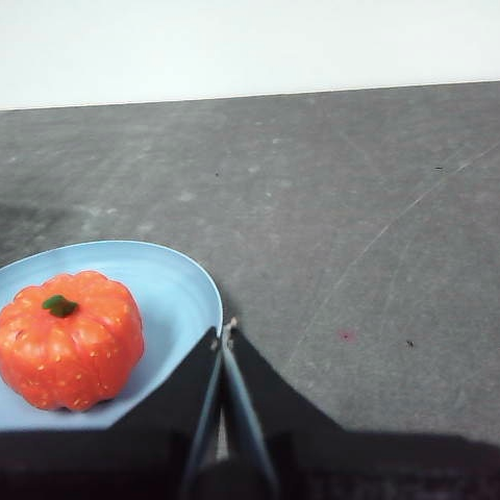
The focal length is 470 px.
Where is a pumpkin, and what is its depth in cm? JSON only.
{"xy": [70, 338], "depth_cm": 24.1}
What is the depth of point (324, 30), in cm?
67.4
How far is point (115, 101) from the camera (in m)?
0.800
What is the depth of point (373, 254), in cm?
35.7
